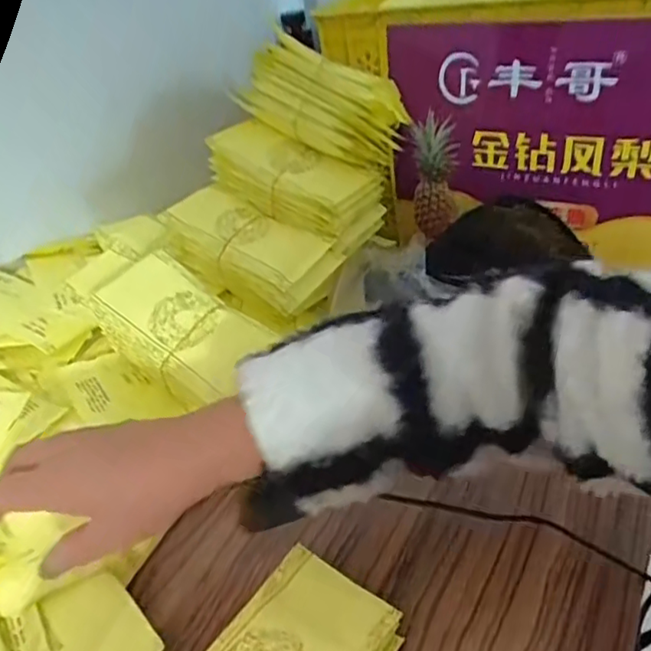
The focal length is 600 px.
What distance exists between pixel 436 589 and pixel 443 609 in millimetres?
12

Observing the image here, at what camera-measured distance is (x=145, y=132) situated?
3.241 feet

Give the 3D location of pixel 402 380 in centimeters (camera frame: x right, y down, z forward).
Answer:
(4.3, 3.1, 33.6)

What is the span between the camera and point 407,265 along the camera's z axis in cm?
55.6

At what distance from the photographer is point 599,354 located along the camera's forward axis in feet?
0.978

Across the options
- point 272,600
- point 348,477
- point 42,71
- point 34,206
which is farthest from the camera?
point 34,206

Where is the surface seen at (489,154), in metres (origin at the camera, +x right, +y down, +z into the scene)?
(0.167, -0.175, 0.611)

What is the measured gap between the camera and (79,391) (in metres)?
0.547

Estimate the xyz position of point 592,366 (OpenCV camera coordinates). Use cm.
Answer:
(13.3, 2.0, 29.9)

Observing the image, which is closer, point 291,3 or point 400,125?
point 400,125

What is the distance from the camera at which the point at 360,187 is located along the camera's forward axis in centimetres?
62.7

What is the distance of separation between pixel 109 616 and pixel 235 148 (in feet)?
1.456

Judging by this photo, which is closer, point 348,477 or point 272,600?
point 348,477

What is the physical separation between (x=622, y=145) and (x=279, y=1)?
721 millimetres

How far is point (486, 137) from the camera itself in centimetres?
59.7

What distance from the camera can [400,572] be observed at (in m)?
0.402

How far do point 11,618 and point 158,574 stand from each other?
9.7 cm

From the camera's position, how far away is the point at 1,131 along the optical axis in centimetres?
100.7

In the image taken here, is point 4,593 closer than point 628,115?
Yes

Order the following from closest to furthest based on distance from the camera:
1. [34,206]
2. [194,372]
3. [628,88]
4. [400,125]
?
[194,372]
[628,88]
[400,125]
[34,206]

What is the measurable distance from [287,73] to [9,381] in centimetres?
40.9

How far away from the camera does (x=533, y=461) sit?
35.3cm

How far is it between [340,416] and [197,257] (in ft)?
1.194
